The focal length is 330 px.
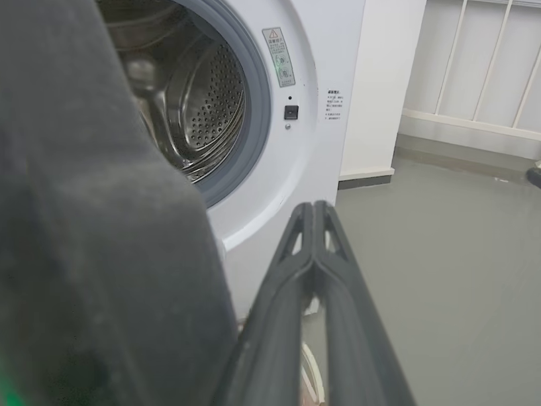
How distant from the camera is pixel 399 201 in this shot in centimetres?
126.9

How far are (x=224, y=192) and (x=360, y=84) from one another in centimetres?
83.0

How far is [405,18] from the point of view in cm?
109.5

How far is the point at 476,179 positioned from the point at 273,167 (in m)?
1.387

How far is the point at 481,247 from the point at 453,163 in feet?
2.654

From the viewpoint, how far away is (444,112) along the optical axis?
1.648 metres

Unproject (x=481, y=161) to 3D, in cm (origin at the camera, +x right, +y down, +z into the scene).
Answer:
(114.5, -22.6, 161.4)

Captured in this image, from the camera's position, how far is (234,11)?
1.376 ft

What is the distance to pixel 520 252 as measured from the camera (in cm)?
97.7

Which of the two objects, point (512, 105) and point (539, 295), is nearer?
point (539, 295)

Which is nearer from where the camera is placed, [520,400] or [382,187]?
[520,400]

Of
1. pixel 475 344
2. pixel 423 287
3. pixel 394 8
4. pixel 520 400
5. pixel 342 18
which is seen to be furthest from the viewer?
pixel 394 8

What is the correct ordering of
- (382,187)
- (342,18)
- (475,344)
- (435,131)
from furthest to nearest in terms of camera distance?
(435,131), (382,187), (475,344), (342,18)

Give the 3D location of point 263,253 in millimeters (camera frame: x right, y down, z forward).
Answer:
(-12, 90, 599)

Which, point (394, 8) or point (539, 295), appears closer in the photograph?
point (539, 295)

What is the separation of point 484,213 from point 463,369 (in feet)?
2.576

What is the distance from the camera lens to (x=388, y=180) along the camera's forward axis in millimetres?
1415

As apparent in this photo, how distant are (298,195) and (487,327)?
598 millimetres

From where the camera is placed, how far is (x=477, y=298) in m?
0.810

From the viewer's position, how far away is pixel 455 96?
157.2cm

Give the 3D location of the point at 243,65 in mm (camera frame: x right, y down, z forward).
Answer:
(-37, -192, 456)

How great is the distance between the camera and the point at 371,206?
1.224 m

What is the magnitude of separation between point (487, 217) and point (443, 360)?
2.527ft
